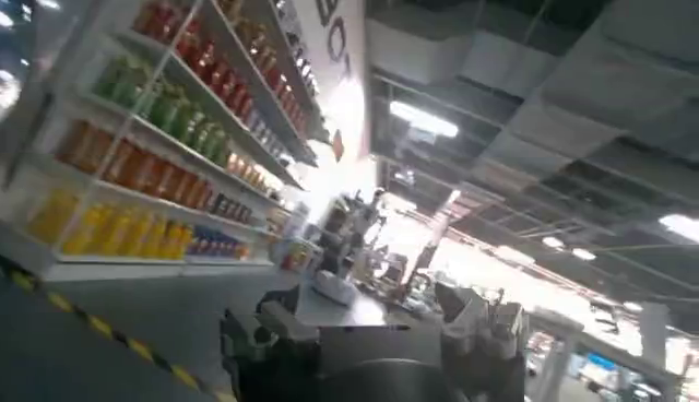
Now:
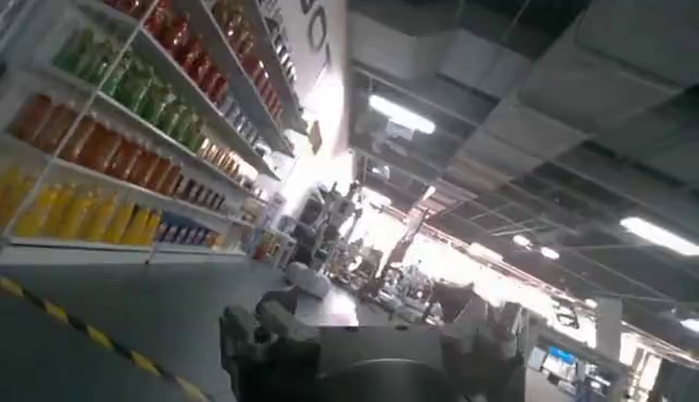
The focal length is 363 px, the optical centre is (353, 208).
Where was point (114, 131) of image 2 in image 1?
[147, 151]
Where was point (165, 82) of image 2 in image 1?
[193, 101]
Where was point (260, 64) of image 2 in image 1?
[282, 78]
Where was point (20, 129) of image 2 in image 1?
[64, 154]
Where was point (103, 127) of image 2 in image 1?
[137, 148]
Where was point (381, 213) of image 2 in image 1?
[406, 219]
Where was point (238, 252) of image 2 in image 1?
[266, 263]
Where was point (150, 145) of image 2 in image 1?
[181, 163]
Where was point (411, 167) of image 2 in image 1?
[435, 172]
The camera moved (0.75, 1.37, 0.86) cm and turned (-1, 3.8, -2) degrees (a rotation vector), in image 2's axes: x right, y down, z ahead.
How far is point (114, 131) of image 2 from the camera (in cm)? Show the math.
In image 1: (147, 151)
Lens distortion: small
With the camera's turn undone = (147, 151) rotated by (1, -3.8, 2) degrees = (116, 134)
Disparity in y = 134 - 131 = 3 px, too small to triangulate
Depth by eye: about 173.0 cm
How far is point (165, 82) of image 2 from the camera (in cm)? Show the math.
In image 1: (193, 101)
Lens distortion: small
With the camera's turn undone = (193, 101) rotated by (1, -3.8, 2) degrees = (166, 84)
Disparity in y = 84 - 82 = 2 px, too small to triangulate
Depth by eye: about 196.7 cm
